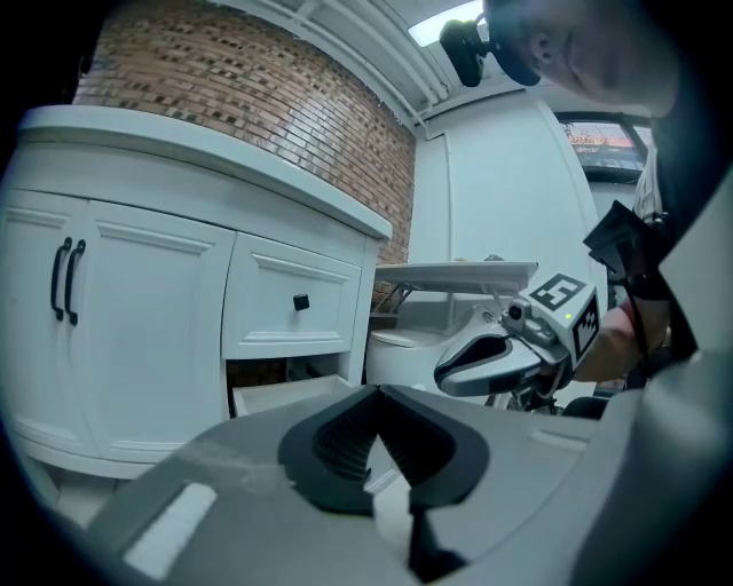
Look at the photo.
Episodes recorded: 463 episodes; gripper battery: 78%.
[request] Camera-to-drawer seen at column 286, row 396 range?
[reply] Its depth is about 35.0cm.
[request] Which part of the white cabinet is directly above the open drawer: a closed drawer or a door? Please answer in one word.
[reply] Drawer
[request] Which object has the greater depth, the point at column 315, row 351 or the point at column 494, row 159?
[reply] Farther: the point at column 494, row 159
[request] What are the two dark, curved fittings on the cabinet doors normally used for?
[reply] Opening and closing the doors
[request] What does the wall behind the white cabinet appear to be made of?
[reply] The wall appears to be made of brick.
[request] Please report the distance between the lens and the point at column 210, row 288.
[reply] It's about 22.2cm away.
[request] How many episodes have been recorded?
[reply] 463 episodes
